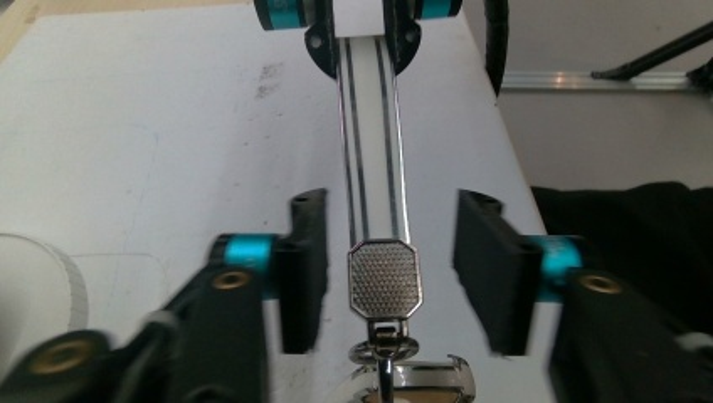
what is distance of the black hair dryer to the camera No black hair dryer in view, so I can't say.
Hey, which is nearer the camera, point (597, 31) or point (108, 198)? Point (108, 198)
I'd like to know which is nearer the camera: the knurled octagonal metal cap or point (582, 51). The knurled octagonal metal cap
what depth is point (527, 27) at 51.6 inches
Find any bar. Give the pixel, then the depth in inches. (370, 143), 4.5 inches
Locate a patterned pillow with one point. I can't spot any patterned pillow.
